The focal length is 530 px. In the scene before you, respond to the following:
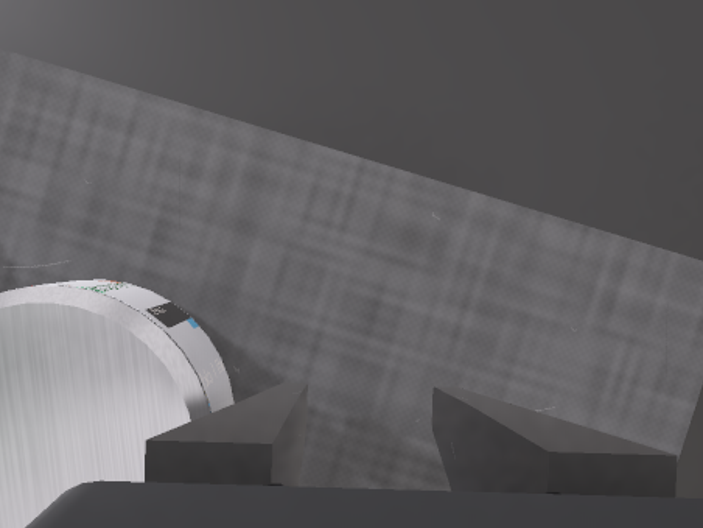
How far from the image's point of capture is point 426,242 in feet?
0.550

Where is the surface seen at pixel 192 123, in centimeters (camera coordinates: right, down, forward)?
(-5.0, -4.4, 16.5)

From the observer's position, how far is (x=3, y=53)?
16.3 centimetres

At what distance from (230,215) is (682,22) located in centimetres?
15.3

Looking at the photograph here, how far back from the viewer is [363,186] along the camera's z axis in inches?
6.56

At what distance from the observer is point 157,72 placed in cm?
16.5

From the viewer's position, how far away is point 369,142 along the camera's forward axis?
0.167 m

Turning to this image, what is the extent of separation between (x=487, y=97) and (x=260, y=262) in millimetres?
88

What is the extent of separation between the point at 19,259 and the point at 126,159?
0.152 feet

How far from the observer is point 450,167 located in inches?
6.61

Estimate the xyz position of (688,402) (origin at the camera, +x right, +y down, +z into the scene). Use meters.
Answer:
(0.106, 0.044, 0.171)

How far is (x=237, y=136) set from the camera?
165mm

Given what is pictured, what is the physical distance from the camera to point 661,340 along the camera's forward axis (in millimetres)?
170

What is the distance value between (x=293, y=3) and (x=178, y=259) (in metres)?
0.088

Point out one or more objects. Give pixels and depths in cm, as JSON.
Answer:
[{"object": "can", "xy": [59, 396], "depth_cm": 13.1}]
